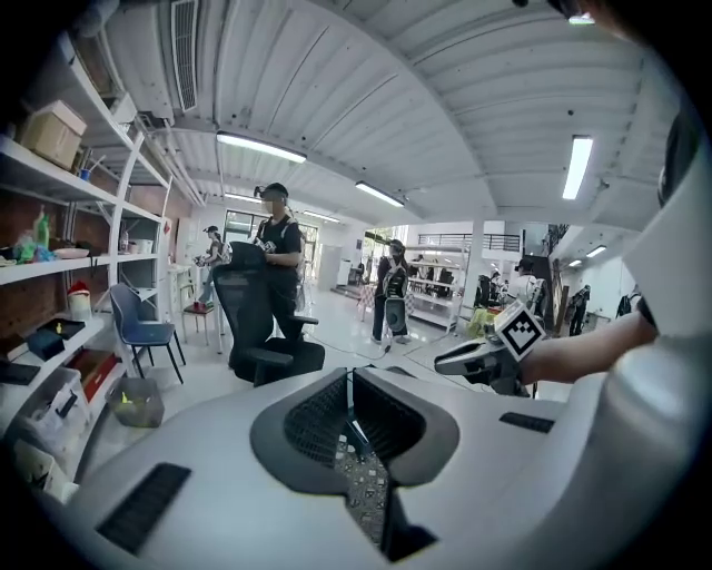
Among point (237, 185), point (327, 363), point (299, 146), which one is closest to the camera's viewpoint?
point (327, 363)

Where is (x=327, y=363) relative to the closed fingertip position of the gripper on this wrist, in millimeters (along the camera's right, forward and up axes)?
(-279, 1686, -817)

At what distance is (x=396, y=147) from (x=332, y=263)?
3.78 m

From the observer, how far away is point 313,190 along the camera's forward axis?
3.77 metres

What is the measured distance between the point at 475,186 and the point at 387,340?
311.2 cm

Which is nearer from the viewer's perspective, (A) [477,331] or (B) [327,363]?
(B) [327,363]

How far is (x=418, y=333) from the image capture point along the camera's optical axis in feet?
9.99

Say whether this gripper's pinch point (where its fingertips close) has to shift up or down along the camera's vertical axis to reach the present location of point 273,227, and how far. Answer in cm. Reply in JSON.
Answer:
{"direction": "up", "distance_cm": 54.8}

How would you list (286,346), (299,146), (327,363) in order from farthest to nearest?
1. (299,146)
2. (327,363)
3. (286,346)

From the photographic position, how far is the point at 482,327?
88.40 inches

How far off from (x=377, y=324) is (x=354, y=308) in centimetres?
172.8

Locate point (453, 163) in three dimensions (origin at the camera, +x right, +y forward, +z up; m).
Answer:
(1.519, 1.947, 1.851)

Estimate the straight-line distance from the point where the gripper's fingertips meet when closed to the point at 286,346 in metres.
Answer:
1.20

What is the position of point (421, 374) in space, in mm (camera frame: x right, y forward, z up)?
(814, 1756, -1031)

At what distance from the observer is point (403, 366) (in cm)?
189.6

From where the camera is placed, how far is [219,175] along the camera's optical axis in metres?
2.73

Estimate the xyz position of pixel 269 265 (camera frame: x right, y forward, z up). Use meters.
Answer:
(-0.602, 1.161, 0.157)

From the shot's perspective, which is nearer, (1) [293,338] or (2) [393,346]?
(1) [293,338]

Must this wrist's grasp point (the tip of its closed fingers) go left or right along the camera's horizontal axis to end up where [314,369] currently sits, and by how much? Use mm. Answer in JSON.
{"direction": "left", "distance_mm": 235}

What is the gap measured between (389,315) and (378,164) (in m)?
2.49

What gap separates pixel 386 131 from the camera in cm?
166.9

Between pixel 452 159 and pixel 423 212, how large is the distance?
2228 mm

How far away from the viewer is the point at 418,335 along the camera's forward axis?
9.681 feet

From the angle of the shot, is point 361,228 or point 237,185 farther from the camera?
point 361,228

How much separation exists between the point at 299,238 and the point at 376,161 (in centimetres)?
215.0

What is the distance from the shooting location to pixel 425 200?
3.44 m

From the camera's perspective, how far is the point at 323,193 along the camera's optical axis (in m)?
3.83
